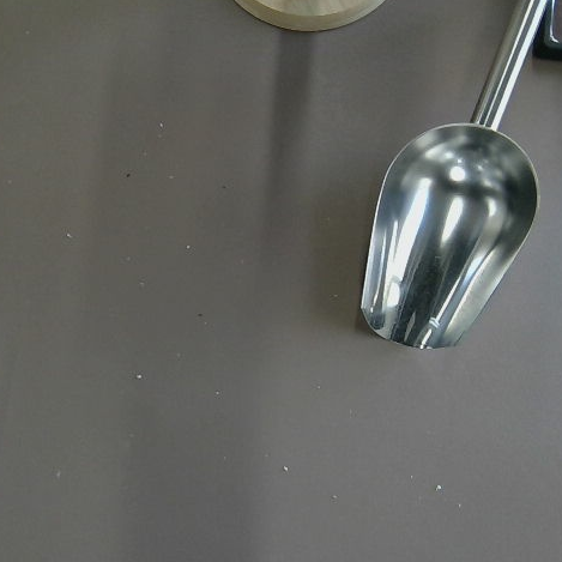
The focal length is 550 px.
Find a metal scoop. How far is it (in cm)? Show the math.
Position in the image: (457, 207)
Edge pixels: (418, 138), (537, 205)
Span in the image = √((537 − 418)² + (205 − 138)²) = 137 px
Real span ≈ 8.5 cm
Distance from the camera = focal length × real span ÷ span in the image = 550 × 8.5 ÷ 137 = 34.1 cm
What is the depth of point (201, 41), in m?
0.41
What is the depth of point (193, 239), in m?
0.39
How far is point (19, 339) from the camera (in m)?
0.39
